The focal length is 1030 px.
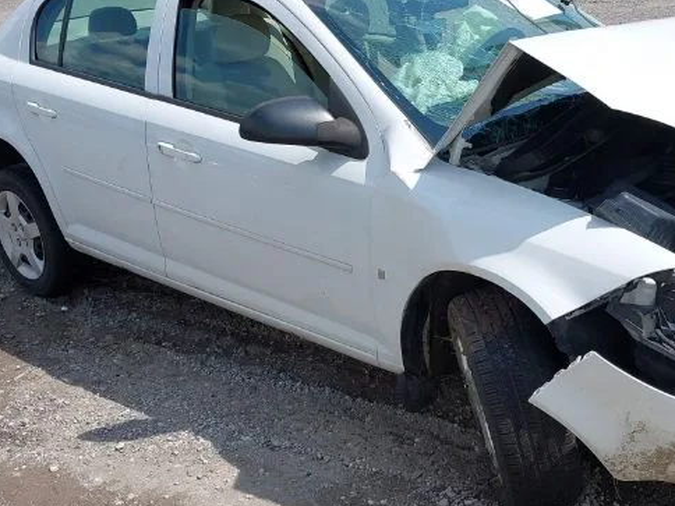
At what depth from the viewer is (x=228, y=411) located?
13.8 ft

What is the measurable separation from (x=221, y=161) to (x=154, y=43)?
29.7 inches

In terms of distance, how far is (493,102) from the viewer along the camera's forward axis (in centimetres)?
330

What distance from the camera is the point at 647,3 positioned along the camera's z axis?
1122cm

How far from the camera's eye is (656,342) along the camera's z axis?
289 centimetres

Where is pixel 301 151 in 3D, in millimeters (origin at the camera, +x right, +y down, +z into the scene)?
(-128, -371, 3742)

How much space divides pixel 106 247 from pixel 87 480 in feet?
4.24

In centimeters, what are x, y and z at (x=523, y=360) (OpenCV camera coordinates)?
(57, 33, 315)

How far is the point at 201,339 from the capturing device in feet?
16.0

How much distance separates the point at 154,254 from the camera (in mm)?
4574

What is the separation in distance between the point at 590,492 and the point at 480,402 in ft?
1.89

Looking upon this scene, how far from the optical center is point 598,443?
294cm

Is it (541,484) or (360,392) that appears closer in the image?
(541,484)

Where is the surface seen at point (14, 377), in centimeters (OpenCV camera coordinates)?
(-145, 56, 477)

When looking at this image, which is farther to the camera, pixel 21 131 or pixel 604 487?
pixel 21 131

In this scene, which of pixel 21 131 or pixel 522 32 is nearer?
pixel 522 32

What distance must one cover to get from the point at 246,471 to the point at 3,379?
1.52 m

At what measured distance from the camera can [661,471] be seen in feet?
9.65

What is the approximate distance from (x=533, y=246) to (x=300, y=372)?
166cm

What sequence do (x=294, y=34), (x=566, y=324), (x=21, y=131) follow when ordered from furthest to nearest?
(x=21, y=131)
(x=294, y=34)
(x=566, y=324)

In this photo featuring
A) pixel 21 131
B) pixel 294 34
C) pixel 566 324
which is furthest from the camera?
pixel 21 131

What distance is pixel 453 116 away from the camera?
363cm

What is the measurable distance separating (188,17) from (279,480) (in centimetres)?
194
